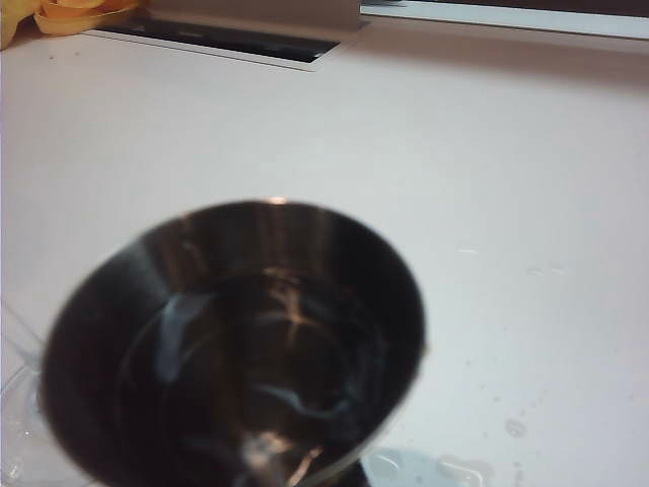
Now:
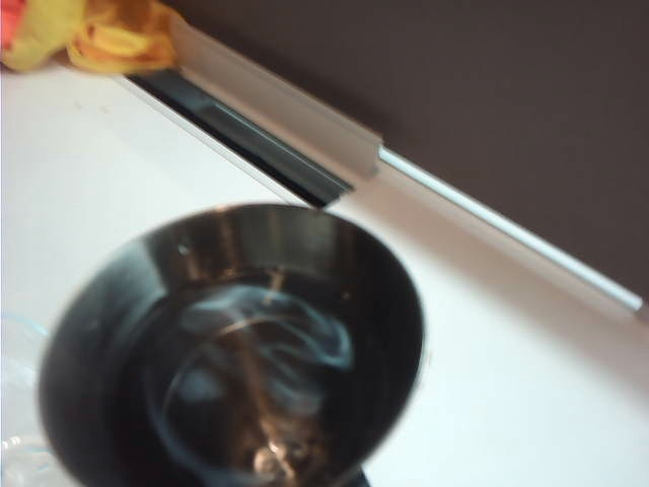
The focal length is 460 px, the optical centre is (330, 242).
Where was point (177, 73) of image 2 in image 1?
[146, 15]
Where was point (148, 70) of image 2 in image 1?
[116, 16]
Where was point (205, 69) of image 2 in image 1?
[170, 0]
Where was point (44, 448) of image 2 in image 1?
[28, 293]
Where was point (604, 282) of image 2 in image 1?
out of view
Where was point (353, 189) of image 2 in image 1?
[343, 43]
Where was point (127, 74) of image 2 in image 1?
[95, 28]
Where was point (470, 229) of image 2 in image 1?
[484, 40]
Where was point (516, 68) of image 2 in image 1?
out of view
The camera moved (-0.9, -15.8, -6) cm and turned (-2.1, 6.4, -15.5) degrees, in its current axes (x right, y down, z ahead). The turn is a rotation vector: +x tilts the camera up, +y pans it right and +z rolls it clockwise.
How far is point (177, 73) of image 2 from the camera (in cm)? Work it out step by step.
In image 1: (146, 15)
Lens distortion: small
Corrected for the turn = (146, 15) rotated by (2.1, -6.4, 15.5) degrees = (155, -68)
Disparity in y = -68 - 73 = -141 px
Pixels from centre = -68 - 242 = -310 px
Depth = (focal length * move down - pixels from centre * move ahead) / disparity = (460 * (-15.8) - (-310) * (-6)) / (-141) = (-7268 - 1860) / (-141) = -9128 / (-141) = 64.7 cm
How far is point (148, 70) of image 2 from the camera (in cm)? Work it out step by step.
In image 1: (116, 16)
Lens distortion: small
Corrected for the turn = (116, 16) rotated by (2.1, -6.4, 15.5) degrees = (123, -78)
Disparity in y = -78 - 70 = -148 px
Pixels from centre = -78 - 242 = -320 px
Depth = (focal length * move down - pixels from centre * move ahead) / disparity = (460 * (-15.8) - (-320) * (-6)) / (-148) = (-7268 - 1920) / (-148) = -9188 / (-148) = 62.1 cm
